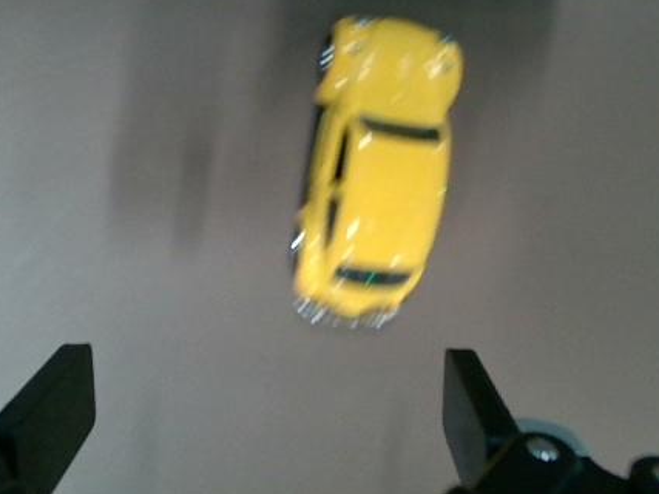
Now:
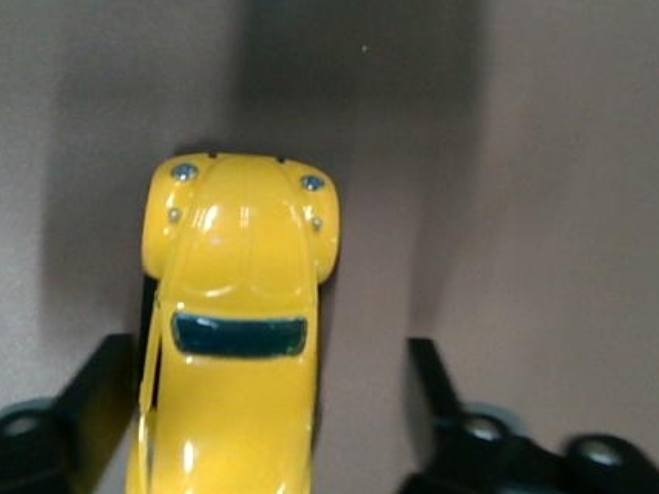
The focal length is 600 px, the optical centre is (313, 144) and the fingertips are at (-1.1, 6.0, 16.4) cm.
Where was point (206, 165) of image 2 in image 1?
[376, 18]
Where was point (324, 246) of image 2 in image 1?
[451, 83]
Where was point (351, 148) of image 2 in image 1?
[461, 28]
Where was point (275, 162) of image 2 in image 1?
[421, 23]
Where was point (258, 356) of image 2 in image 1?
[411, 145]
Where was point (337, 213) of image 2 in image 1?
[461, 62]
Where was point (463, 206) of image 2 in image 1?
[535, 82]
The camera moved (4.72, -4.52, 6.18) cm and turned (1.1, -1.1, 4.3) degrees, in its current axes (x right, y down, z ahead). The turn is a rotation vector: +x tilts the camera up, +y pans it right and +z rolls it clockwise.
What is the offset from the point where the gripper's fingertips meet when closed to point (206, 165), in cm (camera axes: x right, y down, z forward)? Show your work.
In image 1: (376, 18)
Lens distortion: small
Without the rotation = (376, 18) rotated by (-1.1, 1.1, -4.3) degrees = (378, 25)
Disparity in x = 378 - 206 = 172 px
Pixels from centre = 378 - 313 = 65 px
Depth = (focal length × move right - pixels from centre × move ahead) / disparity = (600 × 4.72 - 65 × 6.18) / 172 = (2832 - 401.7) / 172 = 2430.3 / 172 = 14.1 cm
Right of the camera = (x - centre x) × depth / focal length = (206 - 313) × 14.1 / 600 = -2.5 cm
Down from the camera = (y - centre y) × depth / focal length = (165 - 144) × 14.1 / 600 = 0.5 cm
Offset = (right, down, depth) - fingertips = (-2.5, 0.5, 14.1) - (-1.1, 6.0, 16.4) = (-1.4, -5.5, -2.3) cm
Between the fingers? no
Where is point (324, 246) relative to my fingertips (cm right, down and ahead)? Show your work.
In image 1: (451, 83)
Lens distortion: small
Without the rotation = (451, 83) rotated by (-1.1, 1.1, -4.3) degrees = (458, 84)
Disparity in y = 84 - 246 = -162 px
Pixels from centre = 84 - 144 = -60 px
Depth = (focal length × move down - pixels from centre × move ahead) / disparity = (600 × (-4.52) - (-60) × 6.18) / (-162) = (-2712 - (-370.8)) / (-162) = -2341.2 / (-162) = 14.5 cm
Right of the camera = (x - centre x) × depth / focal length = (324 - 313) × 14.5 / 600 = 0.3 cm
Down from the camera = (y - centre y) × depth / focal length = (246 - 144) × 14.5 / 600 = 2.5 cm
Offset = (right, down, depth) - fingertips = (0.3, 2.5, 14.5) - (-1.1, 6.0, 16.4) = (1.4, -3.5, -1.9) cm
Between the fingers? no
